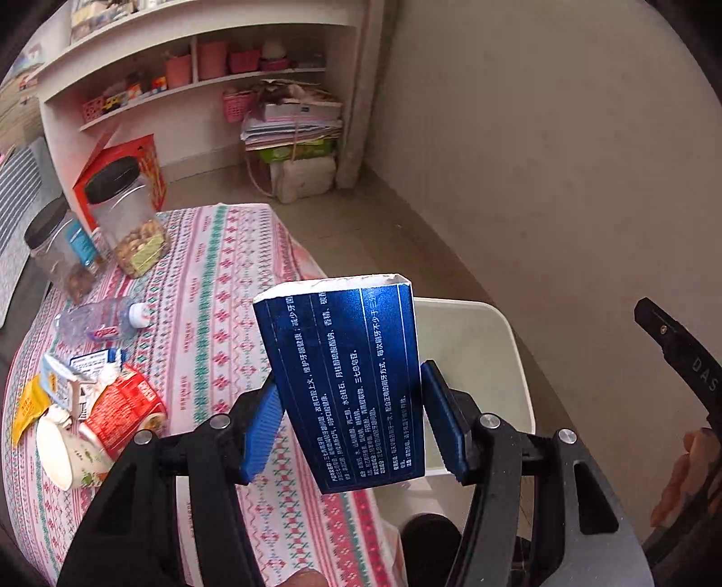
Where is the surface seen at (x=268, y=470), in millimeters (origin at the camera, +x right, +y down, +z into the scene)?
(-83, 163, 219)

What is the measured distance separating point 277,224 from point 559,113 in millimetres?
568

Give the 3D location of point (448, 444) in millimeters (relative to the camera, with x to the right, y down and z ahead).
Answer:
(29, 46, 76)

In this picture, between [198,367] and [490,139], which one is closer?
[198,367]

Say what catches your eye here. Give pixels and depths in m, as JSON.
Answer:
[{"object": "glossy blue printed cardboard carton", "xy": [348, 384], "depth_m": 0.101}]

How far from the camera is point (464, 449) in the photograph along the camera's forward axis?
66 millimetres

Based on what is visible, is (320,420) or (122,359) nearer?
(320,420)

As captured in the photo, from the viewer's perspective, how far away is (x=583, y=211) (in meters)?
0.348

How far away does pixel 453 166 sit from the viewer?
2.003ft

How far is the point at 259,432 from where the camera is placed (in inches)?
2.99

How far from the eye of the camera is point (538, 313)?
496mm

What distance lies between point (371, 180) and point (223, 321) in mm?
815

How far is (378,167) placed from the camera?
2.971 ft

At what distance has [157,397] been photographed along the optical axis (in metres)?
0.185

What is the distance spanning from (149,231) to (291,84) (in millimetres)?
657

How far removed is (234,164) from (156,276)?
95.3 centimetres

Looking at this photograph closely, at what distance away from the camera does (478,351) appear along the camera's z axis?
39.9 centimetres

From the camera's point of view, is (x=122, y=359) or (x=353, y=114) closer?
(x=122, y=359)
